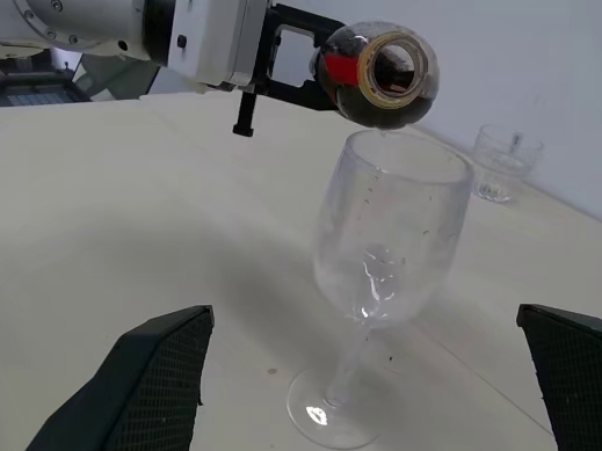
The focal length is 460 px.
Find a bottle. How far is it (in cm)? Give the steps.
Location: (376, 67)
Edge pixels: (336, 30), (423, 116)
Size in pixels = √((423 − 336)² + (116 − 30)²) = 122 px
Physical size ≈ 5.9 cm
Distance = focal length × physical size / size in pixels = 460 × 5.9 / 122 = 22.2 cm
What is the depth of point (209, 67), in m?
0.230
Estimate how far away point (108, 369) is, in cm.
7.0
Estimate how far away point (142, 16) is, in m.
0.235
